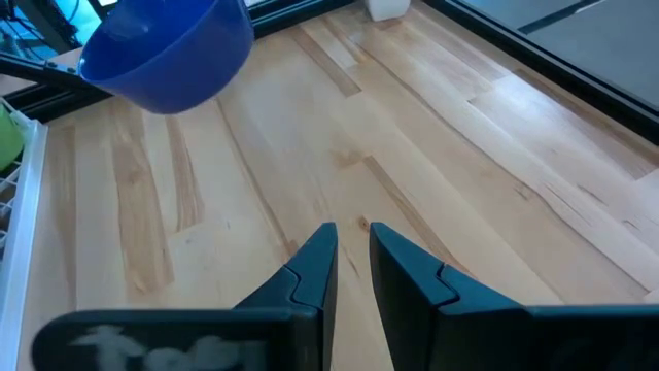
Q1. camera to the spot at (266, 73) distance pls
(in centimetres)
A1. 46.1 cm or so.

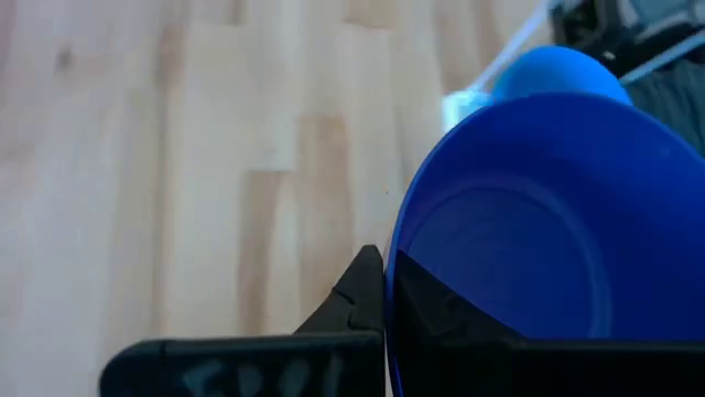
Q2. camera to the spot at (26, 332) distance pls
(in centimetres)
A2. 22.2 cm or so.

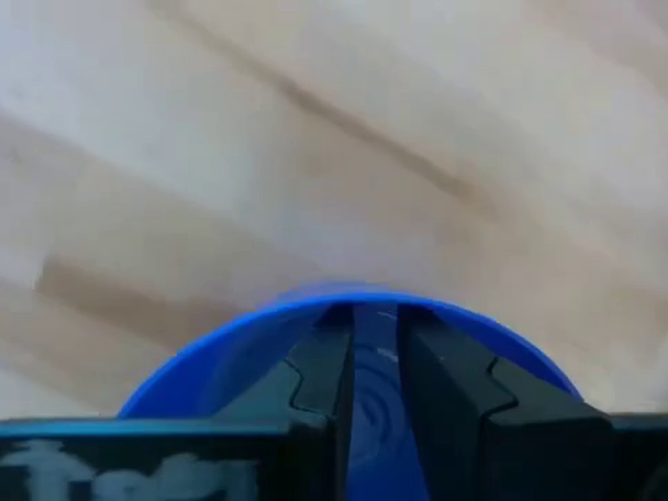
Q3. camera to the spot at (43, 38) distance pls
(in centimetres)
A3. 11.4 cm or so.

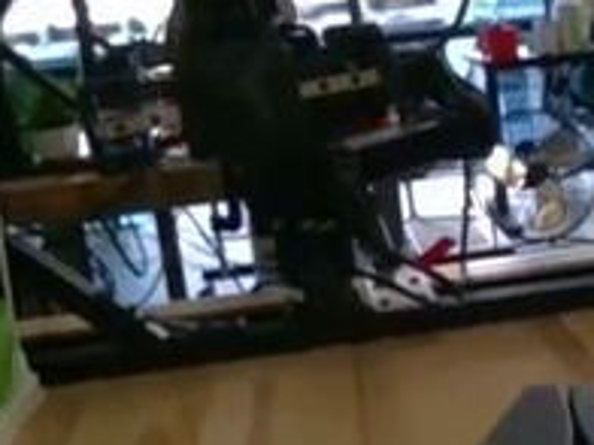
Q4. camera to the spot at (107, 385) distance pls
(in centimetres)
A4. 75.8 cm or so.

